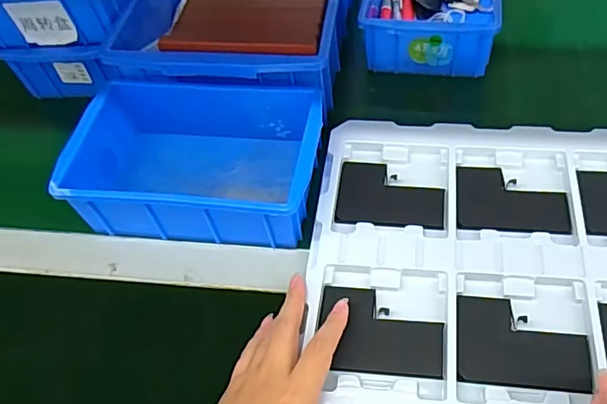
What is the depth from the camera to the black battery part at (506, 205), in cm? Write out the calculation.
Edges: (455, 197), (568, 203)
True size across the line of sight ≈ 9.4 cm
Size in the image = √((568 - 455)² + (203 - 197)²) = 113 px
Focal length ≈ 520 px
Depth = focal length × true size / size in the image = 520 × 9.4 / 113 = 43.3 cm
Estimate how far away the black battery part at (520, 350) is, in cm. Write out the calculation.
Edges: (456, 339), (590, 352)
True size across the line of sight ≈ 9.6 cm
Size in the image = √((590 - 456)² + (352 - 339)²) = 135 px
Depth = focal length × true size / size in the image = 520 × 9.6 / 135 = 37.0 cm
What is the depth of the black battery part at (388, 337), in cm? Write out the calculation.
Edges: (317, 322), (443, 333)
True size across the line of sight ≈ 9.4 cm
Size in the image = √((443 - 317)² + (333 - 322)²) = 126 px
Depth = focal length × true size / size in the image = 520 × 9.4 / 126 = 38.8 cm
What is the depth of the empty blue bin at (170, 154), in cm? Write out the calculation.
Edges: (61, 151), (315, 168)
True size across the line of sight ≈ 22.1 cm
Size in the image = √((315 - 61)² + (168 - 151)²) = 255 px
Depth = focal length × true size / size in the image = 520 × 22.1 / 255 = 45.1 cm
